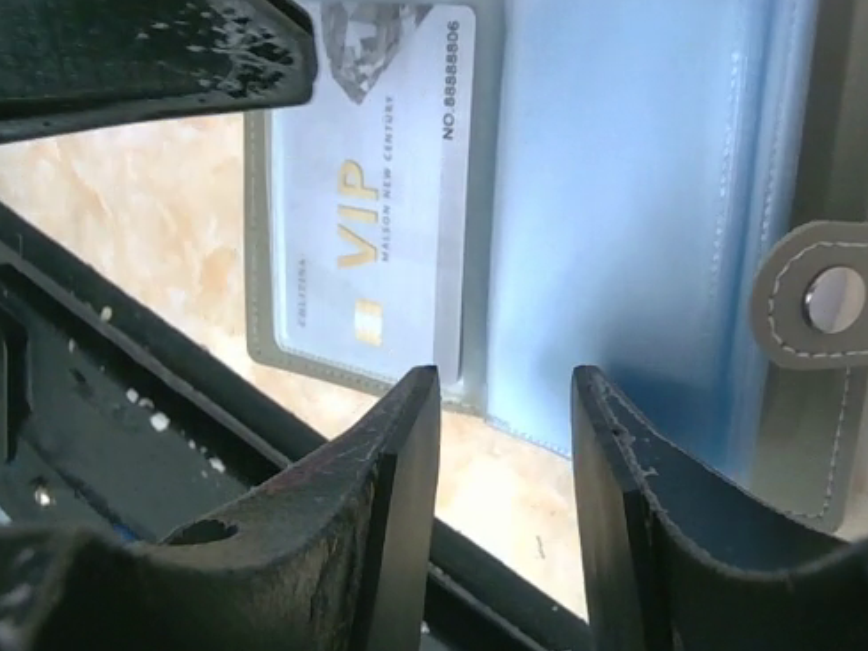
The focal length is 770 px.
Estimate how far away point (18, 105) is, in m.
0.12
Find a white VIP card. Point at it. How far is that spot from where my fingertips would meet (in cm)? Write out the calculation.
Where the fingertips would meet: at (505, 381), depth ≈ 14.9 cm
White VIP card: at (366, 146), depth ≈ 17.1 cm
Forward = object depth − fingertip depth = 17.1 − 14.9 = 2.2 cm
Right of the fingertips ≈ -3.2 cm
Down from the fingertips ≈ -4.9 cm
Total distance = √(forward² + right² + down²) = √(2.2² + (-3.2)² + (-4.9)²) = 6.3 cm
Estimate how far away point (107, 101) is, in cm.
12.1
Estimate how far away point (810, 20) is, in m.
0.12
